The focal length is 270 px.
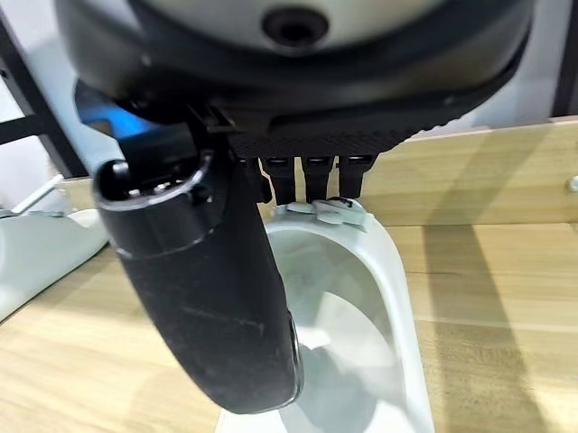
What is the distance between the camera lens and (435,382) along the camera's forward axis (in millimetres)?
165

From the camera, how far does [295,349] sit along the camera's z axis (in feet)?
0.287

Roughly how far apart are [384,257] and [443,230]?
172mm

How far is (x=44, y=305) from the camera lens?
31.5 centimetres

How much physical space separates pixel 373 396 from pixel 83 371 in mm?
249

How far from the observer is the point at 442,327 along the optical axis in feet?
0.632

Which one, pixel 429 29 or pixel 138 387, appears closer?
pixel 429 29

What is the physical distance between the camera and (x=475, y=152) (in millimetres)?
219

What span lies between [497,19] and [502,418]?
0.186 metres

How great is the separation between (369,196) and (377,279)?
0.160 meters

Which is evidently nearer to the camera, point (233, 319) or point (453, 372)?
point (233, 319)

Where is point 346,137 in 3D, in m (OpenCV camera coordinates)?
(0.014, -0.021, 0.066)

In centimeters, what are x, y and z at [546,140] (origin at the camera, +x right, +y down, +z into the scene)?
(19.0, -6.2, 19.9)

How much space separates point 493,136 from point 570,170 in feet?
0.194

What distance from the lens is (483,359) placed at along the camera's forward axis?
0.169 m

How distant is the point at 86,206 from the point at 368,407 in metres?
0.473

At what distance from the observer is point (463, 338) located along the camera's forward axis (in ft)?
0.599

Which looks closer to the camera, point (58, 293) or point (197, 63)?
point (197, 63)

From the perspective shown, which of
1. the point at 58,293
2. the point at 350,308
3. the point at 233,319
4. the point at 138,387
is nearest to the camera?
the point at 233,319

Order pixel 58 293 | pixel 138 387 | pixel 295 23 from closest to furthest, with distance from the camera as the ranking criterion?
pixel 295 23
pixel 138 387
pixel 58 293

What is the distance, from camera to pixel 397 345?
0.380 feet

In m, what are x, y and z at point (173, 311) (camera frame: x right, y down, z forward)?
(-0.025, 0.019, 0.060)

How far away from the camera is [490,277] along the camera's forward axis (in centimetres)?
21.8
